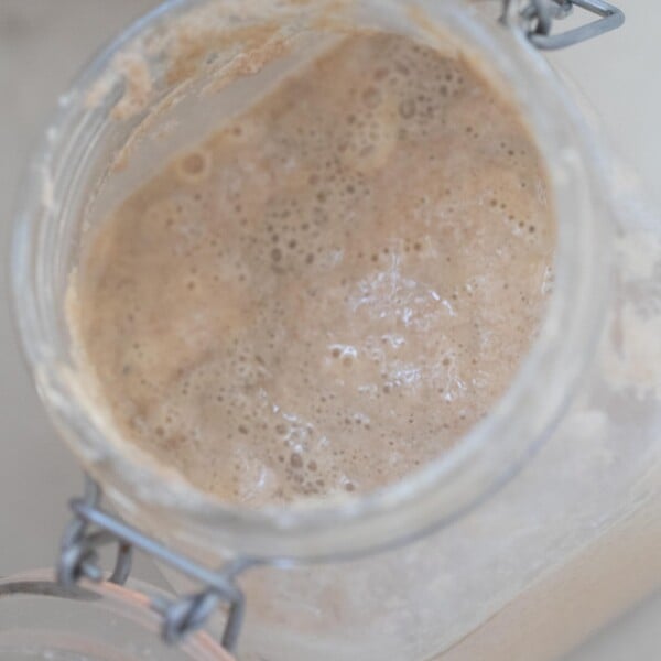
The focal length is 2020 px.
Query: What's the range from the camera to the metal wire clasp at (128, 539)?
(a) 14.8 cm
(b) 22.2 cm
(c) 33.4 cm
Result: c
